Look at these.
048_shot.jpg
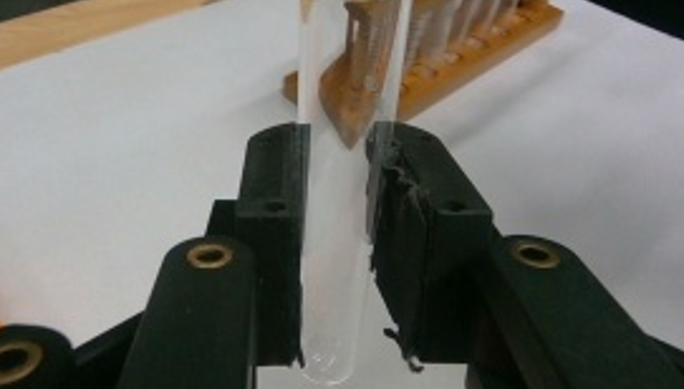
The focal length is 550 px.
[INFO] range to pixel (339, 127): 3.1 in.
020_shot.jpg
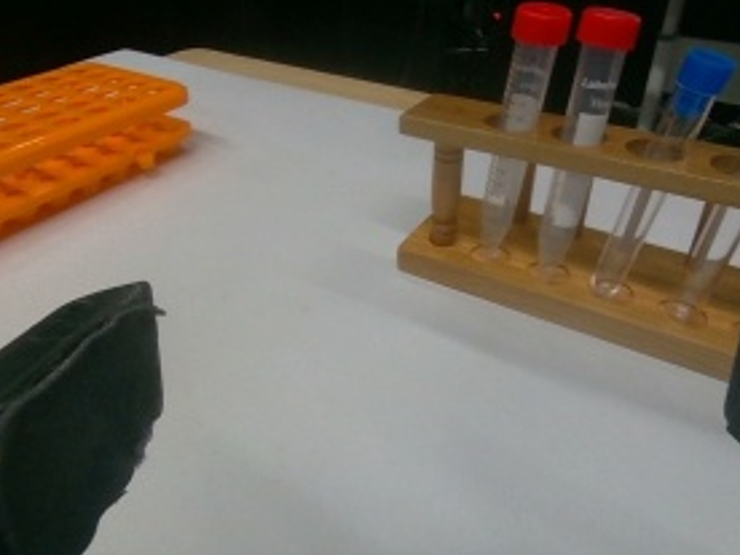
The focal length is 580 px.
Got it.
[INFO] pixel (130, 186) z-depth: 15.5 in.
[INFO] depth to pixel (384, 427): 8.9 in.
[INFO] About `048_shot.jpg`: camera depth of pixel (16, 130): 11.5 in.
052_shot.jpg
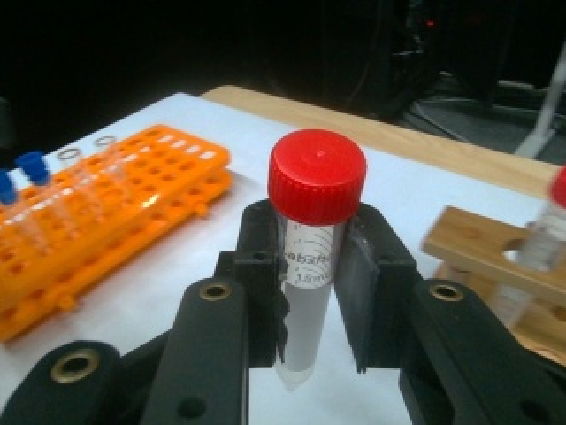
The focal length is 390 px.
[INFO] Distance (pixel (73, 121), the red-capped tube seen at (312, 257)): 46.1 in.
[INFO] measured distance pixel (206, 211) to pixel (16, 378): 7.4 in.
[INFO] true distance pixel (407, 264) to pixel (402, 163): 13.9 in.
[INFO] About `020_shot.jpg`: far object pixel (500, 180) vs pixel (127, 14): Pixel (127, 14).
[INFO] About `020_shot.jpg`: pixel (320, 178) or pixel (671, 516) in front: Pixel (671, 516).
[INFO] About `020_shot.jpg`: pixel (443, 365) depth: 9.9 in.
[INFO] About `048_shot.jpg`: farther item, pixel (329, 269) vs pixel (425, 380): Pixel (425, 380).
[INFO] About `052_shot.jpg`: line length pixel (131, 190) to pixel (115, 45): 39.0 in.
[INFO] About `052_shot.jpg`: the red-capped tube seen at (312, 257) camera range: 3.3 in.
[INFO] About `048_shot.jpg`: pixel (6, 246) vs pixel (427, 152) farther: Pixel (6, 246).
